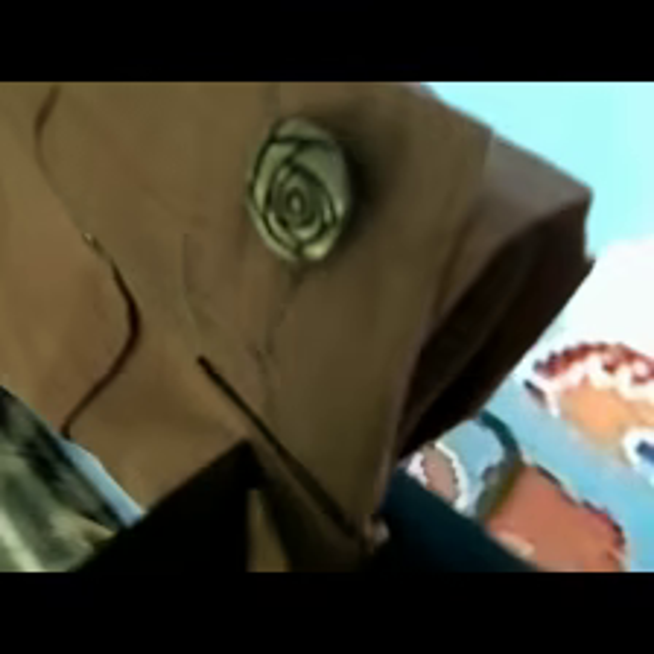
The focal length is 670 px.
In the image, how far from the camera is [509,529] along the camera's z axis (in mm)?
167
